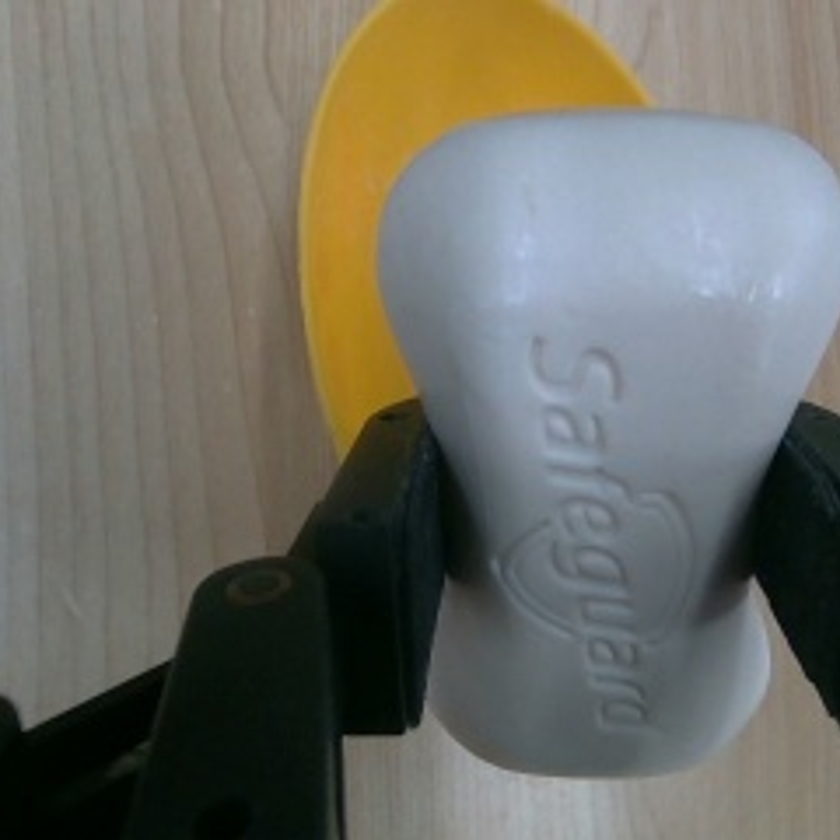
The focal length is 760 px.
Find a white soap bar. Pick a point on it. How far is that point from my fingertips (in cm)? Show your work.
Where the fingertips would meet: pixel (597, 463), depth ≈ 11.2 cm
White soap bar: pixel (617, 243), depth ≈ 7.4 cm
Forward = object depth − fingertip depth = 7.4 − 11.2 = -3.8 cm
Right of the fingertips ≈ -0.1 cm
Down from the fingertips ≈ -2.4 cm
Total distance = √(forward² + right² + down²) = √((-3.8)² + (-0.1)² + (-2.4)²) = 4.5 cm
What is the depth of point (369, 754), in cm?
18.0
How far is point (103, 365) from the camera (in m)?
0.170
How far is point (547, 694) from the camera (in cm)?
9.3
